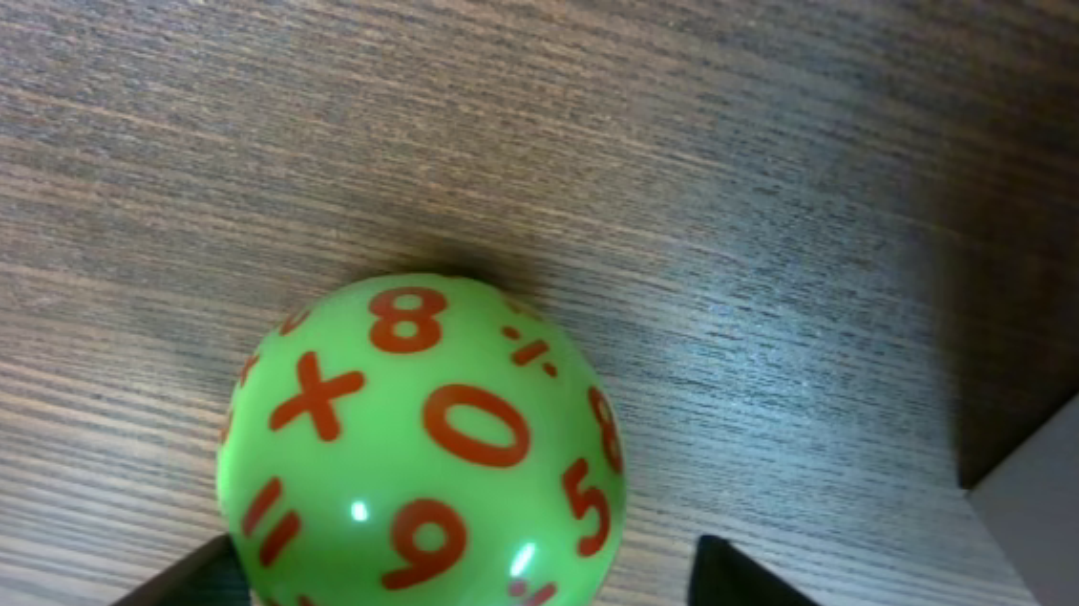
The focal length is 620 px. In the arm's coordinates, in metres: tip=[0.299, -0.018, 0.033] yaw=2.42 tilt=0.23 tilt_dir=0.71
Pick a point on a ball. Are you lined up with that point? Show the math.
Ball: at (421, 480)
Where the gripper would land: (469, 566)
Offset right in the image ≈ -0.006 m
Offset up in the image ≈ 0.024 m
Image right, in the arm's axes = (cos(yaw), sin(yaw)) = (cos(2.42), sin(2.42)) = (-0.751, 0.661)
Image up, in the arm's axes = (-sin(yaw), cos(yaw)) = (-0.661, -0.751)
Move = offset right × image right + offset up × image up = -0.006 × (-0.751, 0.661) + 0.024 × (-0.661, -0.751) = (-0.011, -0.022) m
New position = tip + move = (0.299, -0.018) + (-0.011, -0.022) = (0.288, -0.040) m
Distance to move = √((-0.011)² + (-0.022)²) = 0.025 m
Lined up (within 0.02 m)? 0.025 ≥ 0.02, so no
